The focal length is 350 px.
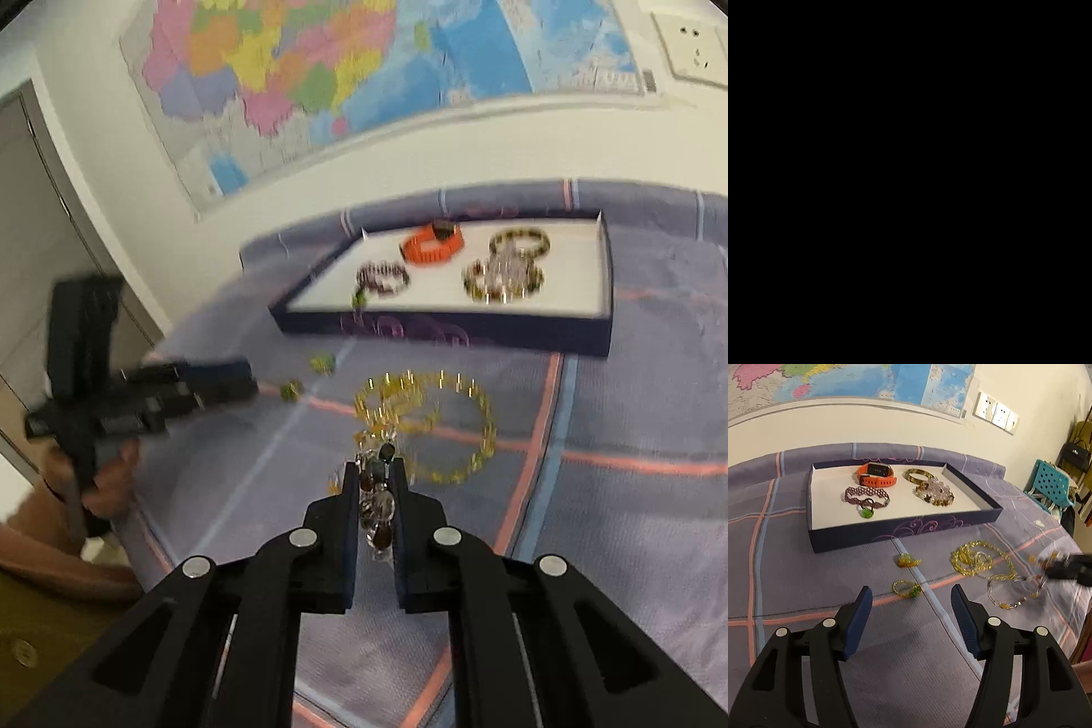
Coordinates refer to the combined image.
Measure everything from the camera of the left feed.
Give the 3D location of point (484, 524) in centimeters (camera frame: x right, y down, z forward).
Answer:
(5.4, 7.1, 13.4)

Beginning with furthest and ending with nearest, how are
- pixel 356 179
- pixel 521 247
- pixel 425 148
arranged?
pixel 356 179 > pixel 425 148 > pixel 521 247

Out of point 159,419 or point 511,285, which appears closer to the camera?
point 159,419

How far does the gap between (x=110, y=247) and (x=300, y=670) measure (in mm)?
1606

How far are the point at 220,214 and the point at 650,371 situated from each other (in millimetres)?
826

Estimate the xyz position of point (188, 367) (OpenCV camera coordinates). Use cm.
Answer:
(-14.2, 0.1, 25.4)

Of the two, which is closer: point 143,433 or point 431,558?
point 431,558

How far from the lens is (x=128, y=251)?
115.6cm

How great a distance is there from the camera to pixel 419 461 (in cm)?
17.4

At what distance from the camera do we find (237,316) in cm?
44.1

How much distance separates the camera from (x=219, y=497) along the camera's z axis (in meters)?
0.208

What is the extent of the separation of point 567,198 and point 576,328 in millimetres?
252

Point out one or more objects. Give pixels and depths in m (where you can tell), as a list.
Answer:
- dark blue tray [607, 269]: 0.193 m
- clear-and-amber bead bracelet [379, 504]
- yellow bead necklace [425, 426]

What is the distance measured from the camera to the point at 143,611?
0.042 metres

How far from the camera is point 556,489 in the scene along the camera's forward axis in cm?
13.1

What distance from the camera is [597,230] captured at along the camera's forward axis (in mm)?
263

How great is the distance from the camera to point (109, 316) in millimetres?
198

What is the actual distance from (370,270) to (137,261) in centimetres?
130.0
